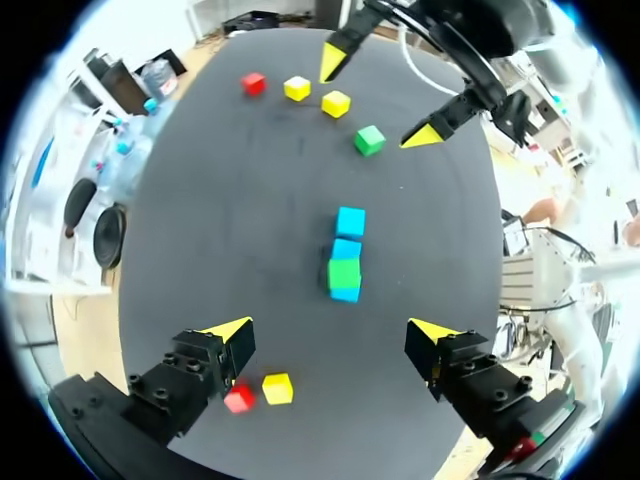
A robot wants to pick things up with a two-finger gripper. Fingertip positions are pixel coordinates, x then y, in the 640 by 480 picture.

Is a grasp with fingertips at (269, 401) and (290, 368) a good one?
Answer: Yes

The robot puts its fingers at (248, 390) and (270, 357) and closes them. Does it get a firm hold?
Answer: No

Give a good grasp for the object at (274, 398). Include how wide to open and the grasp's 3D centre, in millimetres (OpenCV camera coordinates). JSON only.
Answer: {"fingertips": [[260, 388], [298, 383]], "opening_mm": 53, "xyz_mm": [-66, 186, 226]}

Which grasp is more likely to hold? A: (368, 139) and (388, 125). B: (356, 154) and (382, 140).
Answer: B

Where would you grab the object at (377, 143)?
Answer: [[354, 135], [375, 157]]

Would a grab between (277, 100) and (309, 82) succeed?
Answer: Yes

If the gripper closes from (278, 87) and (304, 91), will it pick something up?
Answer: No

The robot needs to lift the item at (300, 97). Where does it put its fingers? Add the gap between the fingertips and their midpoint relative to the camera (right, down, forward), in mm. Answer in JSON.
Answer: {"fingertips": [[282, 89], [311, 97]], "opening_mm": 61, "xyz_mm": [-58, -263, 295]}

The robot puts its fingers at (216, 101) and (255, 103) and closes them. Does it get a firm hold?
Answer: No

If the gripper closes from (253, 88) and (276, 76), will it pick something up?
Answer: No

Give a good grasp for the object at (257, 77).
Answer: [[242, 94], [266, 81]]

